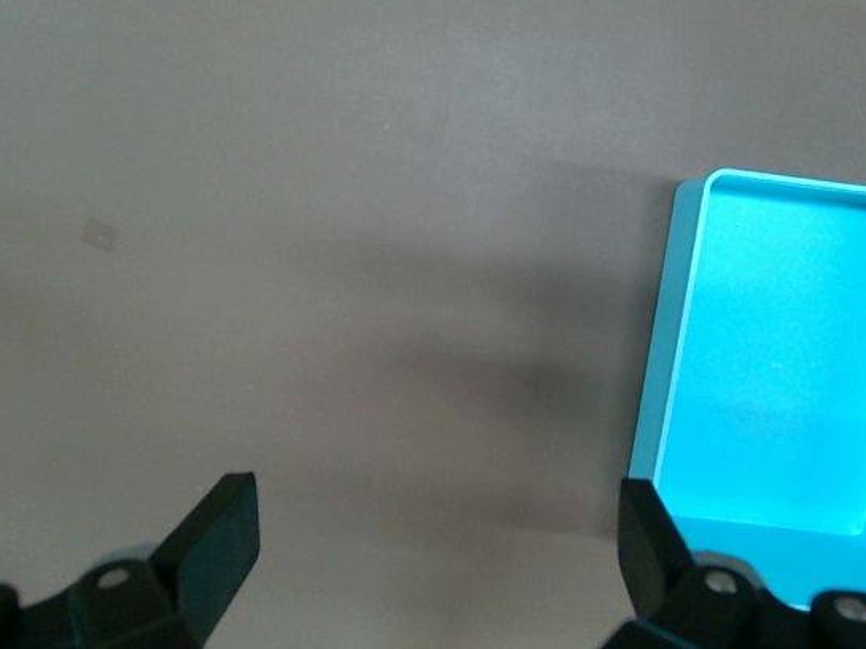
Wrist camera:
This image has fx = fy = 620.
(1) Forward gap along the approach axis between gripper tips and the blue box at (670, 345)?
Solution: Something like 29.0 cm.
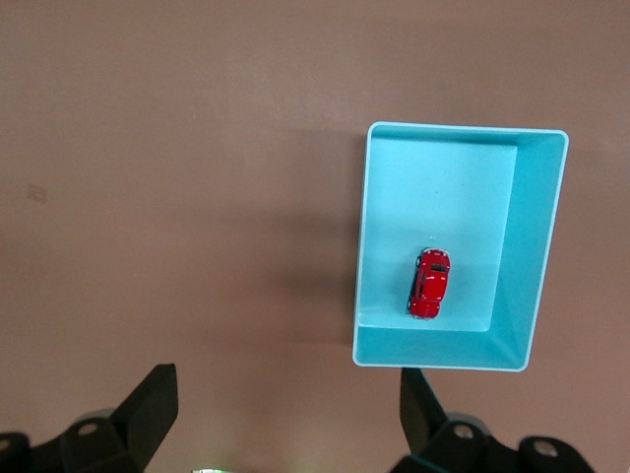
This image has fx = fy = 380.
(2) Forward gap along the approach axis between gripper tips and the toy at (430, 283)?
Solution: Something like 38.4 cm.
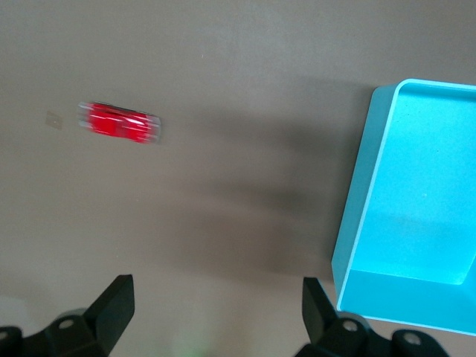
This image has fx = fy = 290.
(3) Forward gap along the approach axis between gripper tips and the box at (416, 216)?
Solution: Something like 28.6 cm.
